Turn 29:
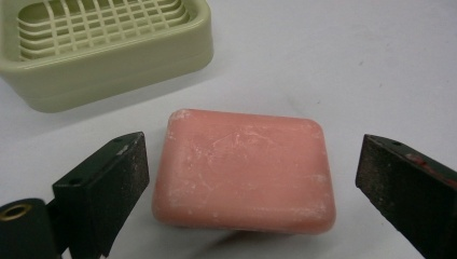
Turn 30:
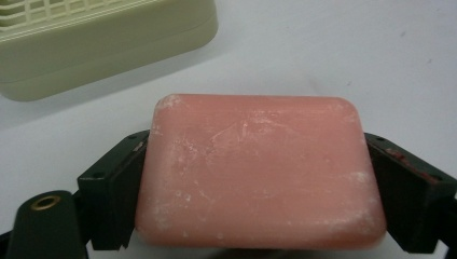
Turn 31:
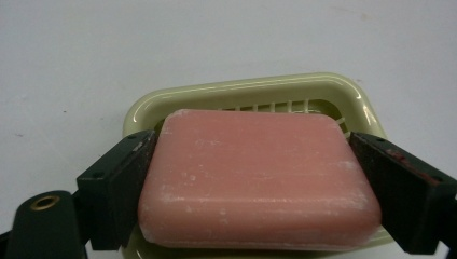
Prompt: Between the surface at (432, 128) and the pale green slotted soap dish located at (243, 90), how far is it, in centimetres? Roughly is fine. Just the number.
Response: 13

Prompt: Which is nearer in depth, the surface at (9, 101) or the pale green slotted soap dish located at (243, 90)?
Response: pale green slotted soap dish located at (243, 90)

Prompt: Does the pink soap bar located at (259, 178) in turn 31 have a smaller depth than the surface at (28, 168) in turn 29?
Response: Yes

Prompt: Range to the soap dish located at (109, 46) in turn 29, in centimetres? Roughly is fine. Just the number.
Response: 12

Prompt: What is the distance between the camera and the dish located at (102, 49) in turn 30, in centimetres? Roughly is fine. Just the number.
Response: 11

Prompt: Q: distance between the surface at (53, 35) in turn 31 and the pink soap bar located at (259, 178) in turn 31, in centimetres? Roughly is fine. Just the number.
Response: 19

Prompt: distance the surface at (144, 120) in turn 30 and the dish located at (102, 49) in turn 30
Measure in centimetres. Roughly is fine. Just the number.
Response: 4

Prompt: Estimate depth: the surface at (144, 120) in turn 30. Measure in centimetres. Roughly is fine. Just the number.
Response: 11

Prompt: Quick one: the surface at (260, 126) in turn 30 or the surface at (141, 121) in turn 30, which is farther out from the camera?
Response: surface at (141, 121) in turn 30

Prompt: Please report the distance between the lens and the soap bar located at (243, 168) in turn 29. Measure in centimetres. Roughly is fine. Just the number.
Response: 10

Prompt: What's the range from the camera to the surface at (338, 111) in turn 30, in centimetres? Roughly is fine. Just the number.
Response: 8

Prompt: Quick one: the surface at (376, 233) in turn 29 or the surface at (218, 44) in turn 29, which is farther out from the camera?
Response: surface at (218, 44) in turn 29

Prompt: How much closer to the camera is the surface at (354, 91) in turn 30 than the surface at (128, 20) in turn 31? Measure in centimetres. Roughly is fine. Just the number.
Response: 6

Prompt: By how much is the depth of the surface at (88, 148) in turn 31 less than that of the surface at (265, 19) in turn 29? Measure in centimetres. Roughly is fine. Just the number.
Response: 6

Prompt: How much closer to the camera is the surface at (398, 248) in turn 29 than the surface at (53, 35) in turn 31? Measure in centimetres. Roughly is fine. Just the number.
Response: 6

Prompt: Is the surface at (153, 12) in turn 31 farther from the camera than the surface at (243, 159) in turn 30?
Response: Yes

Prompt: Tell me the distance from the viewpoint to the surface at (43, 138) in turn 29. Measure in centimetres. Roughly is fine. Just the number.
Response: 13

